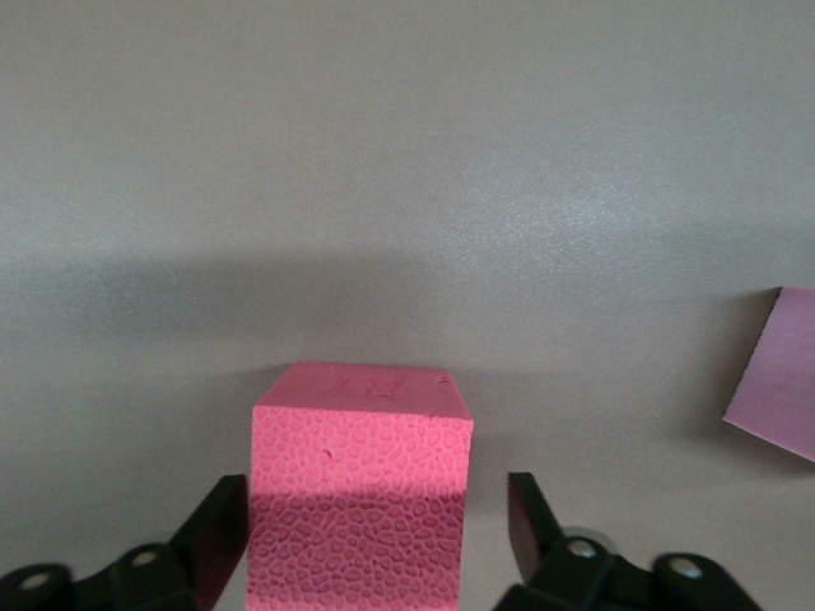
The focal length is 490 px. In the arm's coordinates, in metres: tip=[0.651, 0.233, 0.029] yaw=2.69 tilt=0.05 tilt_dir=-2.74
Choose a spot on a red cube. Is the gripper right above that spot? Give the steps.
Red cube: pixel (362, 434)
Going straight down, the gripper lands at: (378, 486)
Gap right in the image ≈ -0.003 m
Gap up in the image ≈ 0.029 m
Image right, in the arm's axes = (cos(yaw), sin(yaw)) = (cos(2.69), sin(2.69)) = (-0.900, 0.436)
Image up, in the arm's axes = (-sin(yaw), cos(yaw)) = (-0.436, -0.900)
Move = gap right · image right + gap up · image up = -0.003 · (-0.900, 0.436) + 0.029 · (-0.436, -0.900) = (-0.010, -0.027) m
Target = tip + move = (0.651, 0.233) + (-0.010, -0.027) = (0.641, 0.206) m
Distance to move = √((-0.010)² + (-0.027)²) = 0.029 m
Lined up (within 0.02 m)? 0.029 ≥ 0.02, so no
